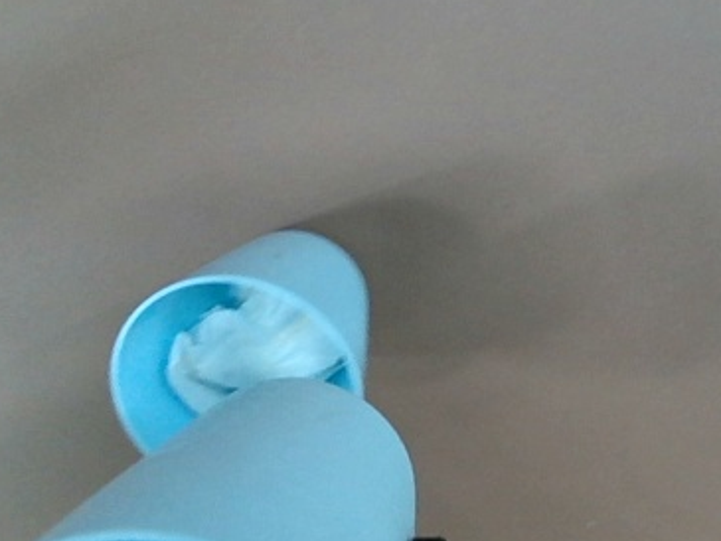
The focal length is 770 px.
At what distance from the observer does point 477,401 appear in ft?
1.054

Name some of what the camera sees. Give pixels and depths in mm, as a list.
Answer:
- standing cup (243, 350): 247 mm
- held cup (216, 532): 120 mm

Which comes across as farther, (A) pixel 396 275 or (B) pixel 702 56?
(A) pixel 396 275

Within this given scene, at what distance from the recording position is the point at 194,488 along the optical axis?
131 mm

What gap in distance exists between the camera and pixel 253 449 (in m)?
0.146

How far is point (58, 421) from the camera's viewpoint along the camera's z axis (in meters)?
0.357

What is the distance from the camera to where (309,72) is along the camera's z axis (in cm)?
28.8

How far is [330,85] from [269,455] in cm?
17.6

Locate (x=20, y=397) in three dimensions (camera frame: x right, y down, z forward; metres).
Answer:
(-0.149, 0.057, 0.356)

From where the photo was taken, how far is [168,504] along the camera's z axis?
0.413 ft

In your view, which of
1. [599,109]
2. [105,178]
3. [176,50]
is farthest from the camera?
[105,178]

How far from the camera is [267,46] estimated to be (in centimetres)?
28.8

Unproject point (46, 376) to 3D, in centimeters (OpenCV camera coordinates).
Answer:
(-13.5, 4.6, 35.0)

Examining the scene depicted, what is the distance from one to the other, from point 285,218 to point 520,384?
0.387 feet

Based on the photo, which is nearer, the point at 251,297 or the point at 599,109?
the point at 251,297

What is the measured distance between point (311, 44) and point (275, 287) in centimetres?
10.2

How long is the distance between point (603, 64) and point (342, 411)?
170 millimetres

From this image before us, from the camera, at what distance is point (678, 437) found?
1.022 ft
